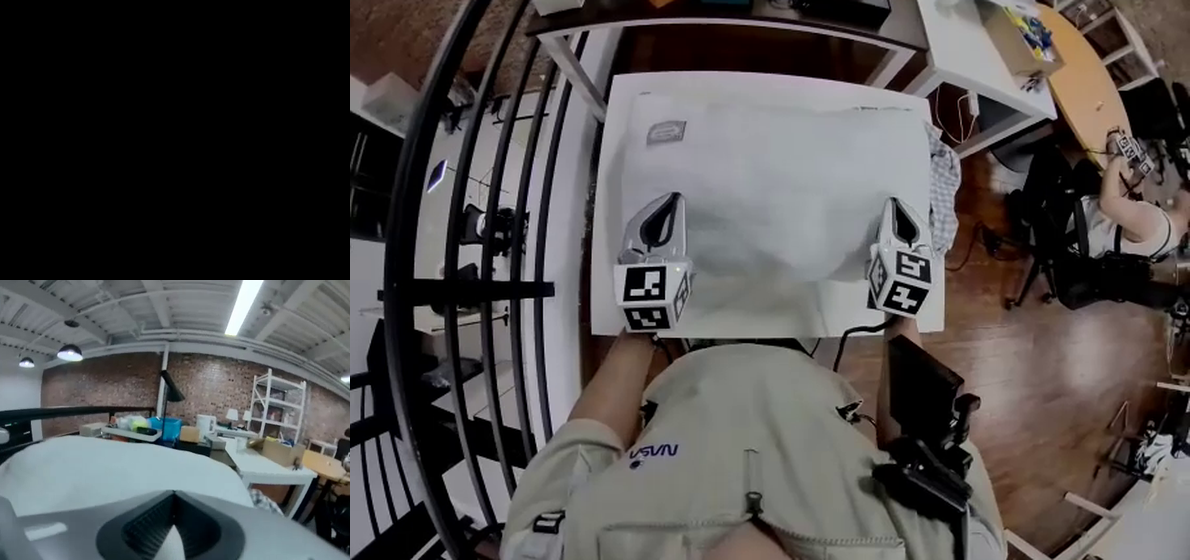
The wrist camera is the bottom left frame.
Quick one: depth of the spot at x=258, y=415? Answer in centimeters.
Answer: 257.7cm
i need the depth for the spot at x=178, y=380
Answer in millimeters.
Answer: 2868mm
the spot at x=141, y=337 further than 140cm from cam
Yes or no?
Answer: yes
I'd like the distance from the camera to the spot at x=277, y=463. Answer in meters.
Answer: 0.665m
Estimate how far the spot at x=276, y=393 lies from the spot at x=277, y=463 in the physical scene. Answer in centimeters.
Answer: 270.3cm
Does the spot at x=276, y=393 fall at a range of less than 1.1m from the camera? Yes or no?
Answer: no
